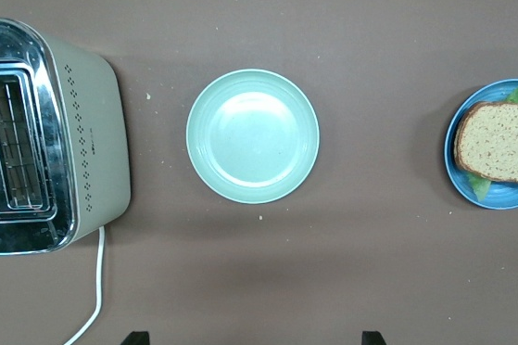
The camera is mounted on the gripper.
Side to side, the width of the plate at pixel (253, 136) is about 7.8 inches.
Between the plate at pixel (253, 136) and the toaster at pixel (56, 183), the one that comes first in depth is the toaster.
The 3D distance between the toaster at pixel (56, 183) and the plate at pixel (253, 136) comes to 10.8 inches.
